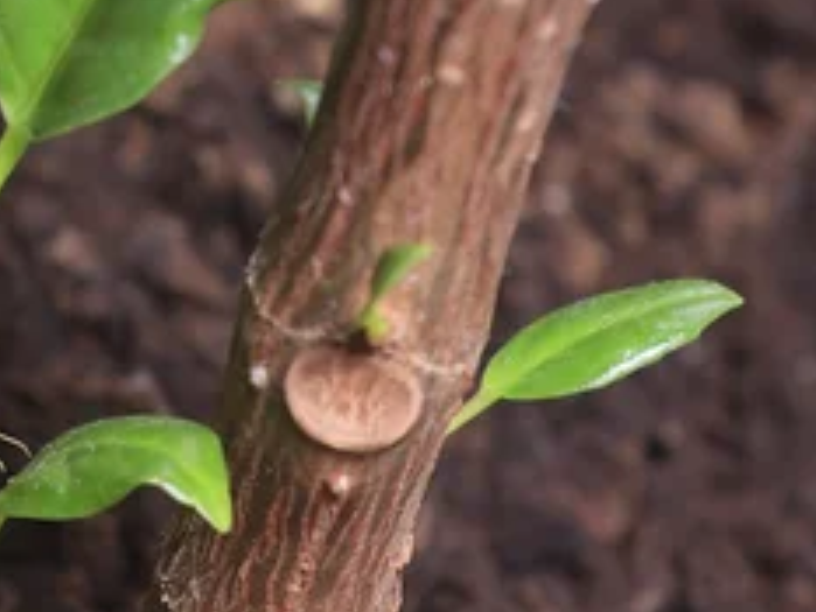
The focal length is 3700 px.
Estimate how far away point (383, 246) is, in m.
0.284
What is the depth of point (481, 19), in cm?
27.4
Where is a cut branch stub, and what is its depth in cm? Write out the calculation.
Position in the image: (351, 396)
Endpoints: (281, 382), (418, 414)
Apparent span = √((418 - 281)² + (414 - 382)²) = 141 px
Real span ≈ 1.1 cm
Depth = focal length · real span / apparent span = 3700 · 1.1 / 141 = 28.9 cm
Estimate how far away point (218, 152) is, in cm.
46.0
